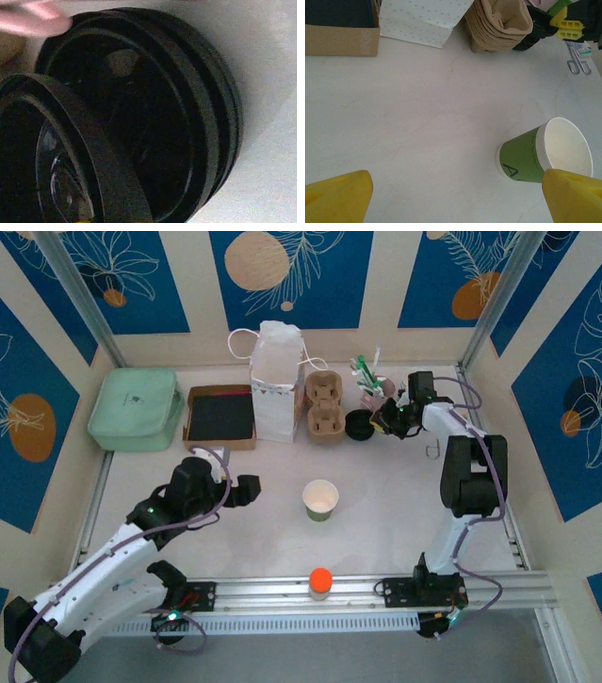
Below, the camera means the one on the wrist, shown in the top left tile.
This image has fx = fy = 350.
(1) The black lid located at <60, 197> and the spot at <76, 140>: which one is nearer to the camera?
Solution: The spot at <76, 140>
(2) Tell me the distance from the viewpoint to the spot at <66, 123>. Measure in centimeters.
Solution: 9.7 cm
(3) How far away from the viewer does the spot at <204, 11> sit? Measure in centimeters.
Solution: 14.5 cm
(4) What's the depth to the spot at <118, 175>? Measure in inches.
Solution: 3.5 in
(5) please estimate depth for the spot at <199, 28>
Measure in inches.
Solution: 5.8 in
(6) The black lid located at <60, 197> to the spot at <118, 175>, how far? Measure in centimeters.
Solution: 6.2 cm
